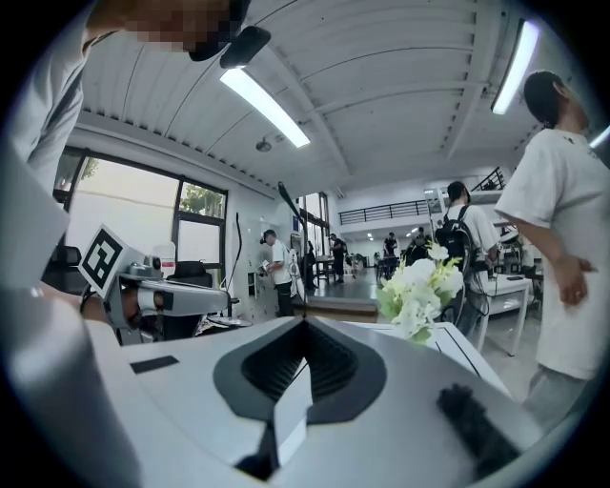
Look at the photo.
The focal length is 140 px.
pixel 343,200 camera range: 192 inches.
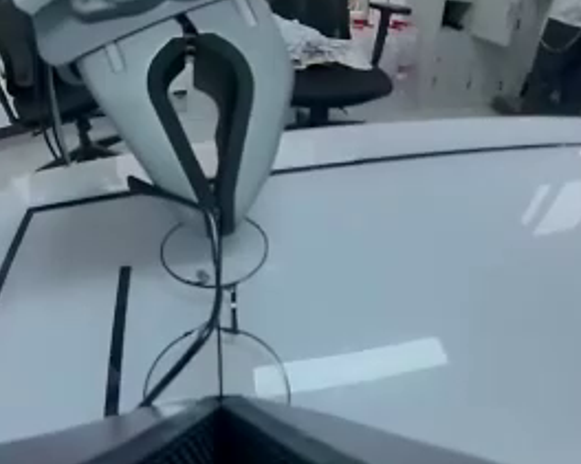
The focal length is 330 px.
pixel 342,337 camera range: 6 inches.
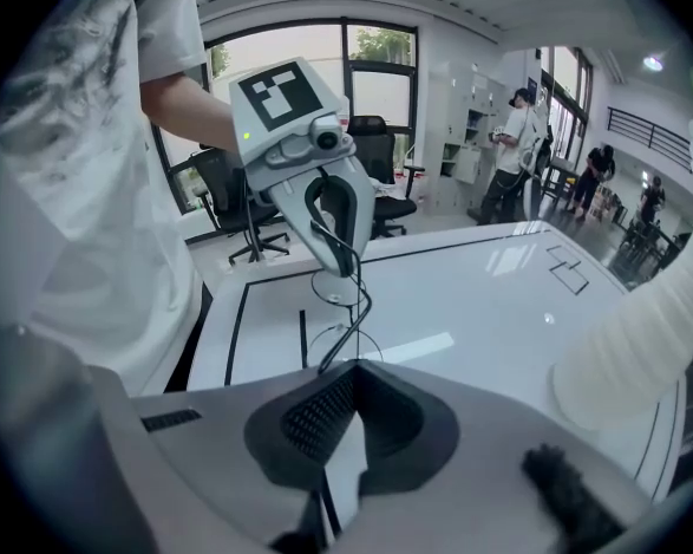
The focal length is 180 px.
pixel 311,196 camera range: 6 inches.
